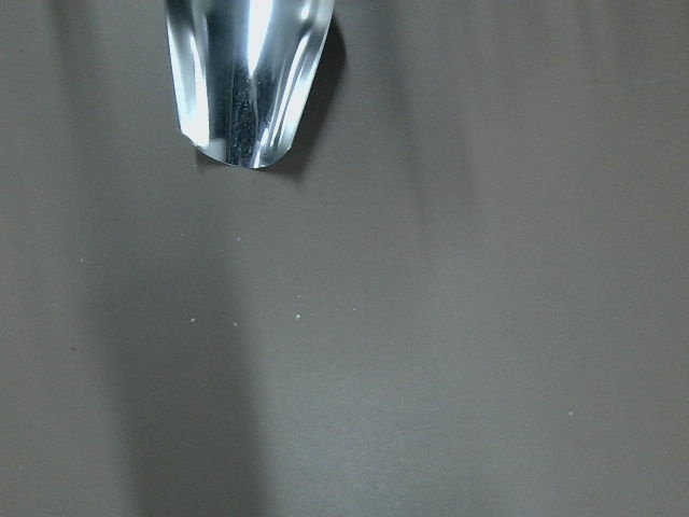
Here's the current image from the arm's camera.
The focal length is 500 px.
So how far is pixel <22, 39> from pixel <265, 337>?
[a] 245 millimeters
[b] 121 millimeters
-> a
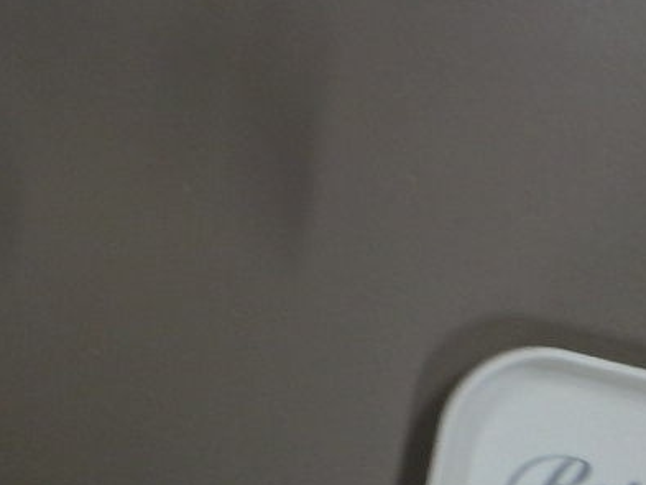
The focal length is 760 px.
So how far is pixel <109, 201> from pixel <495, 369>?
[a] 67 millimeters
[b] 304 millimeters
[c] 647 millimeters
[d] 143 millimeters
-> d
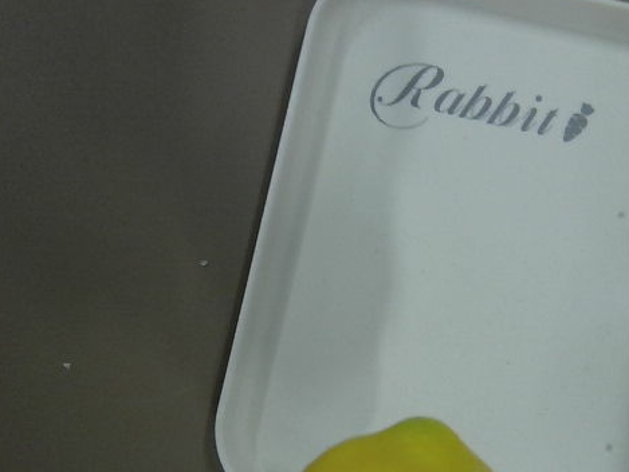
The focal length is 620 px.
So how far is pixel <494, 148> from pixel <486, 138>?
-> 5 millimeters
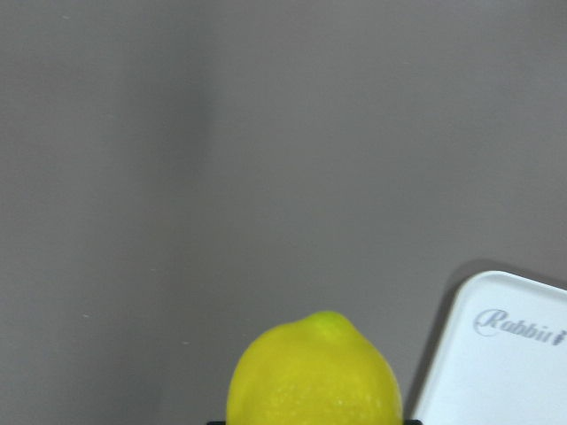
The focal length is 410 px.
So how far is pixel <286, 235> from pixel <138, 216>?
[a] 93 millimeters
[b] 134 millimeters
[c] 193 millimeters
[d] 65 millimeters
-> b
